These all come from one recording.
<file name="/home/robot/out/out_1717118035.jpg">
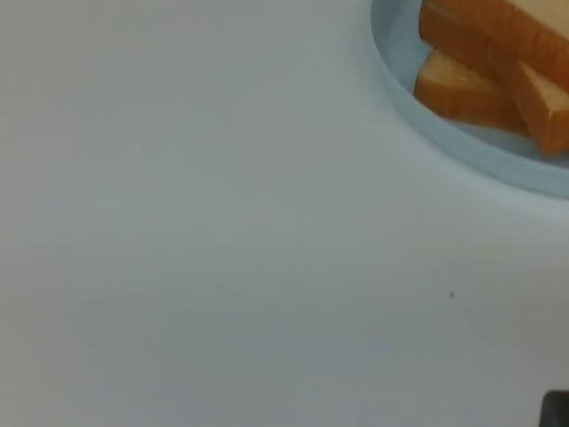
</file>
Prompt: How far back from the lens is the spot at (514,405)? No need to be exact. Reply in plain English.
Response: Relative to the camera, the spot at (514,405) sits at a depth of 11 inches.

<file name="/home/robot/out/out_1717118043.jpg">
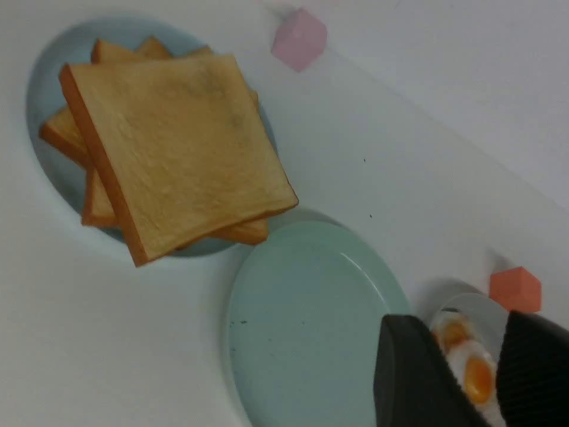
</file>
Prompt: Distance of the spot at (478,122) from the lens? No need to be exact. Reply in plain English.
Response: The camera depth at the spot at (478,122) is 25 inches.

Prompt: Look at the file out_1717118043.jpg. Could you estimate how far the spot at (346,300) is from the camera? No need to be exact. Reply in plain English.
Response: The distance from the camera to the spot at (346,300) is 17 inches.

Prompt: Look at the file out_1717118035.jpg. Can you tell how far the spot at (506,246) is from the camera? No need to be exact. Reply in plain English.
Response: The spot at (506,246) is at a depth of 12 inches.

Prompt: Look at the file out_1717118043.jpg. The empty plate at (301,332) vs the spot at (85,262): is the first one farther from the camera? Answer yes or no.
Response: yes

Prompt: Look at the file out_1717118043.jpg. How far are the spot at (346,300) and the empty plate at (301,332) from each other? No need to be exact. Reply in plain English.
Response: The direct distance between the spot at (346,300) and the empty plate at (301,332) works out to 2 inches.

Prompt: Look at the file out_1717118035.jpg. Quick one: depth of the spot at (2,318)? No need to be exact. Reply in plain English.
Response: The spot at (2,318) lies at roughly 11 inches from the camera.

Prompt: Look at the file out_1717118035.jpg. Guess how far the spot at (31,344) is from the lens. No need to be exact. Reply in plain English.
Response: The camera depth at the spot at (31,344) is 11 inches.

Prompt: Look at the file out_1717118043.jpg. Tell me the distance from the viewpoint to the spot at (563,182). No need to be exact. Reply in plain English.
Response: The depth of the spot at (563,182) is 28 inches.

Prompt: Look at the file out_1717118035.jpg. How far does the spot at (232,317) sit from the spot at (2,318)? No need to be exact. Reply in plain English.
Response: The actual distance between the spot at (2,318) and the spot at (232,317) is close to 3 inches.

